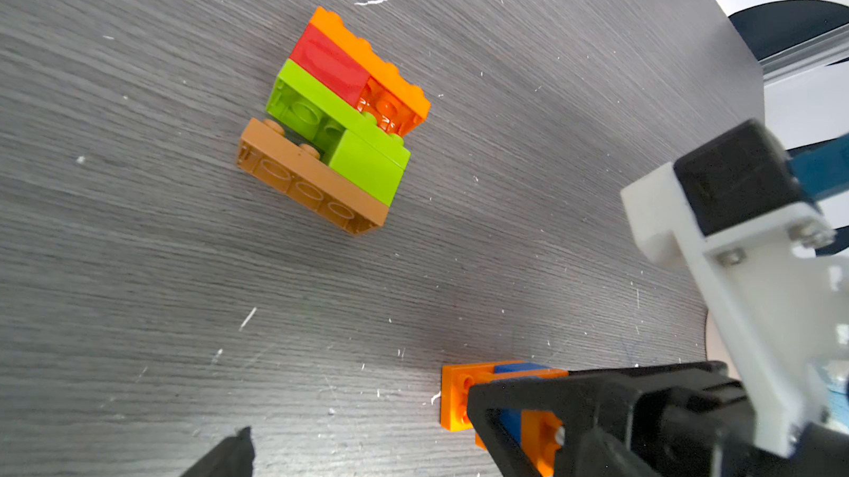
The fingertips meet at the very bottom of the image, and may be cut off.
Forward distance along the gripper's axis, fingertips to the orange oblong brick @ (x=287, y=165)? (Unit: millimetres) Around 77 millimetres.
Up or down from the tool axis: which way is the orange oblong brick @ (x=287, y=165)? Up.
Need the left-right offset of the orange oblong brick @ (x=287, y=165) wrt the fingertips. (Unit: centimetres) Left 5 centimetres.
